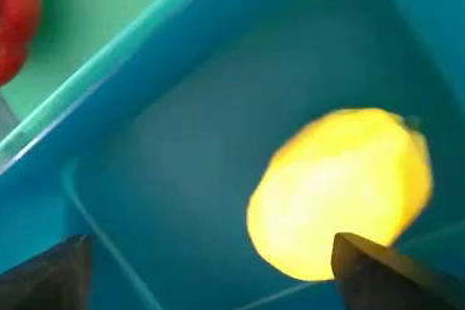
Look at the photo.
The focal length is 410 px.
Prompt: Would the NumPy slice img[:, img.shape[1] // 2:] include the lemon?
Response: Yes.

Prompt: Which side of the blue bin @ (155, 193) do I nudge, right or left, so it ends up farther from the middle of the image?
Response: Right.

